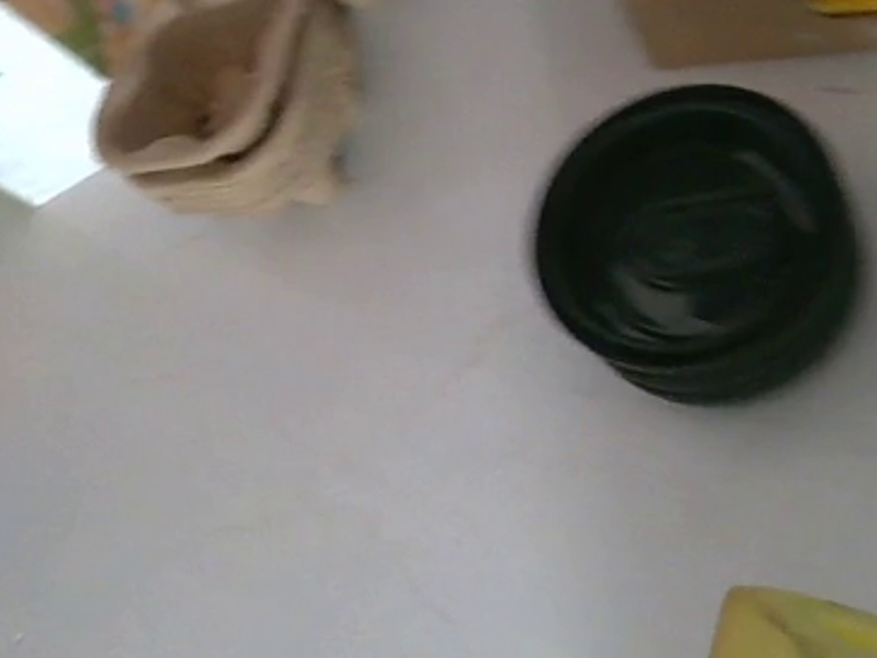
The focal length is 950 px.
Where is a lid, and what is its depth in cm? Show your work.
Location: (692, 232)
Opposite edges: (627, 107), (767, 387)
Size in pixels = √((767 − 627)² + (387 − 107)²) = 313 px
True size ≈ 9.5 cm
Depth = focal length × true size ÷ size in pixels = 950 × 9.5 ÷ 313 = 28.8 cm
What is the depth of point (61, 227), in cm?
55.5
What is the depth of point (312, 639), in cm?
36.9
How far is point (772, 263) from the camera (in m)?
0.27
